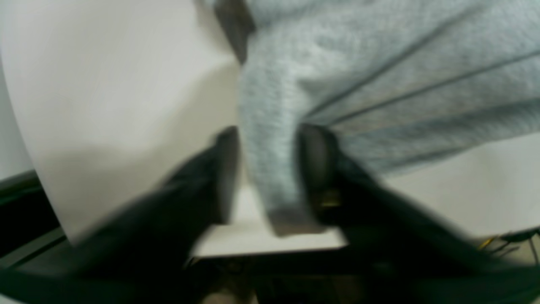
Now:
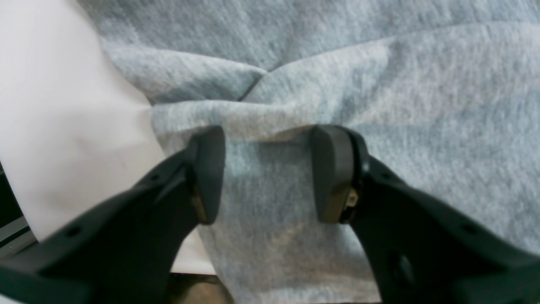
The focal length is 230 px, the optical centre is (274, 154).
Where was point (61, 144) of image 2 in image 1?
[112, 148]
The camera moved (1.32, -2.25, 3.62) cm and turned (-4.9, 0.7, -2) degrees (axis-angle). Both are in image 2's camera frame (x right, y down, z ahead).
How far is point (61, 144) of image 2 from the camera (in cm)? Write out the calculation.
Match in image 1: (112, 148)
Lens distortion: small
Without the rotation = (112, 148) rotated by (4.9, -0.7, 2) degrees = (107, 122)
Disparity in x = 107 − 61 = 46 px
Pixels from centre = 107 − 274 = -167 px
Depth = (focal length × move right − pixels from centre × move ahead) / disparity = (230 × 1.32 − (-167) × 3.62) / 46 = (303.6 − (-604.54)) / 46 = 908.14 / 46 = 19.7 cm
